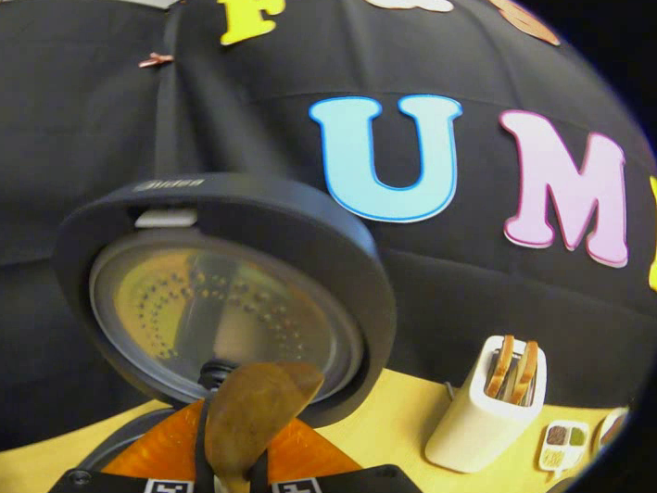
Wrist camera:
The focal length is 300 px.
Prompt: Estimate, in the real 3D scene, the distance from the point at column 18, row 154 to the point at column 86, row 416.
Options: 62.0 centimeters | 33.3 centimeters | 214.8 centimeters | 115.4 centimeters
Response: 115.4 centimeters

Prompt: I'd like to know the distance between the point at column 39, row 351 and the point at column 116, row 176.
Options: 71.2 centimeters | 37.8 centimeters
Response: 71.2 centimeters

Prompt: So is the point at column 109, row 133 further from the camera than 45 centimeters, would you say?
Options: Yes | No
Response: Yes

